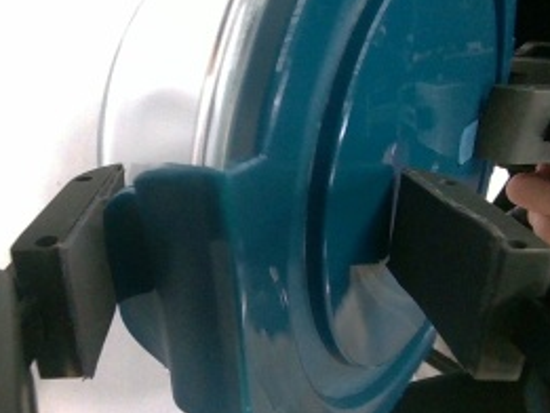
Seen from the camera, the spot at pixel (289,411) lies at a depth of 99 millimeters.
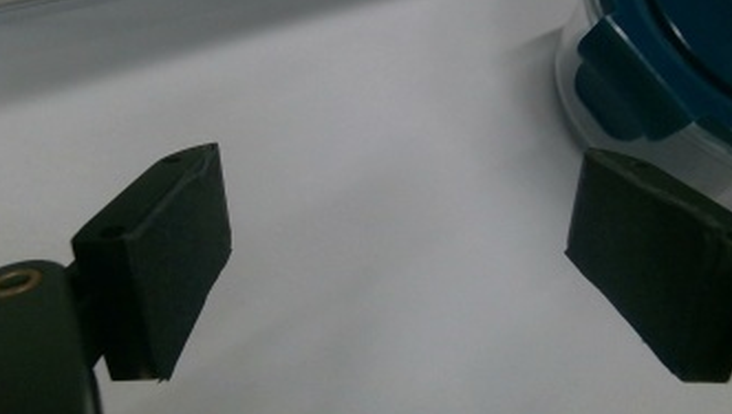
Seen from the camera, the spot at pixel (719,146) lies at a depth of 173 millimeters.
